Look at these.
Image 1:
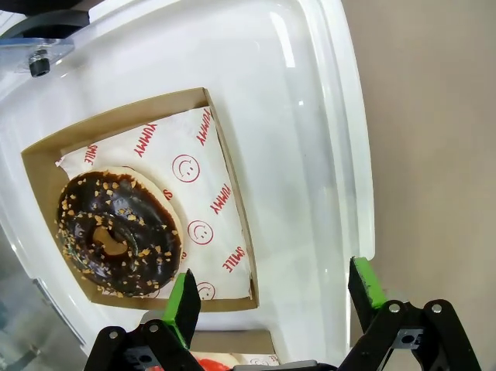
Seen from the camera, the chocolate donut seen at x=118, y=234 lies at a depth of 6.6 in.
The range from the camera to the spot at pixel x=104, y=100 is 6.1 in.
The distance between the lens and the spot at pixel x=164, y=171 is 6.7 in.
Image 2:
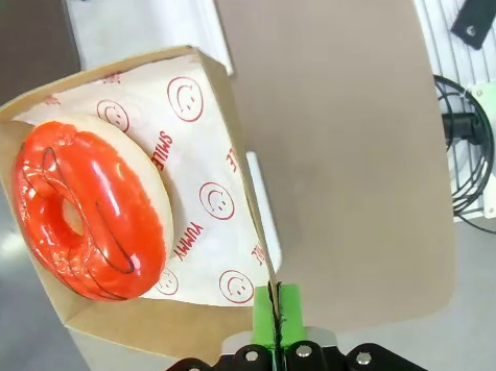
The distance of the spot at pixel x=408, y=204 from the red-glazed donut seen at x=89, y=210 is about 17.2 in.
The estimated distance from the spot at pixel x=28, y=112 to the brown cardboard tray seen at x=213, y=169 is 4.0 in.
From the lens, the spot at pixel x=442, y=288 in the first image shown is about 7.4 in away.
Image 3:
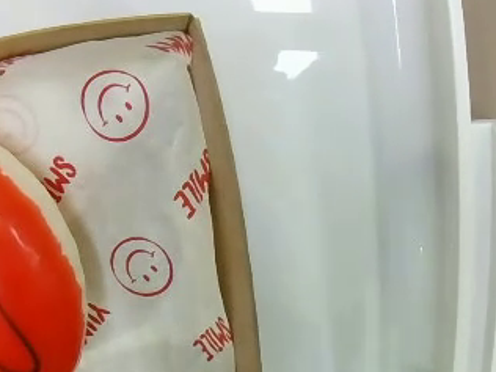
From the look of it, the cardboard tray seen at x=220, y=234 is 5.5 in from the camera.
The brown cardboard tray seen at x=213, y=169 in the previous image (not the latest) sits 5.8 in from the camera.
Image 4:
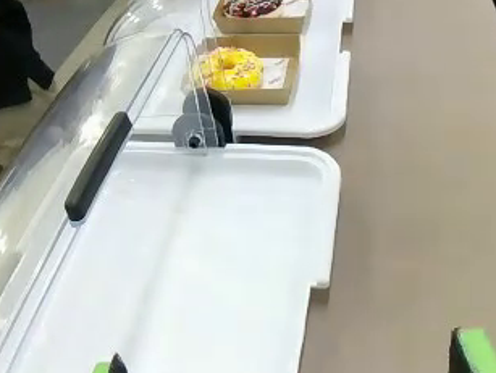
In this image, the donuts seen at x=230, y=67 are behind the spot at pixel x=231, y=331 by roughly 10.4 in.
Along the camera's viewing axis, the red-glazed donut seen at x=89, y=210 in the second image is 5.4 in out.
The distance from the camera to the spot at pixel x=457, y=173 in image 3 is 5.0 in.
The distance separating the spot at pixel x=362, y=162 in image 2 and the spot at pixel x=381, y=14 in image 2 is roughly 7.5 in.
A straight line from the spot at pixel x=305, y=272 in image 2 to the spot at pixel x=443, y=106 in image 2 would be 13.8 in long.
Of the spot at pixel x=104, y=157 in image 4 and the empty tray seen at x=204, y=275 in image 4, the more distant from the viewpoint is the empty tray seen at x=204, y=275 in image 4.
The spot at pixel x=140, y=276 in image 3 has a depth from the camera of 5.9 in.
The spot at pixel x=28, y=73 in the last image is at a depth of 41.4 in.
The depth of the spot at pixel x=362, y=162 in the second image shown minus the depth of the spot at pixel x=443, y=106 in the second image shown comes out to -3.4 in.
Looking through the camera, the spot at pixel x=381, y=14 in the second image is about 16.3 in away.
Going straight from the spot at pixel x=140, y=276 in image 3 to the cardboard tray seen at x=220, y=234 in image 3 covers 1.1 in.
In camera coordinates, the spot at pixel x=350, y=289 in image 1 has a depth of 5.1 in.
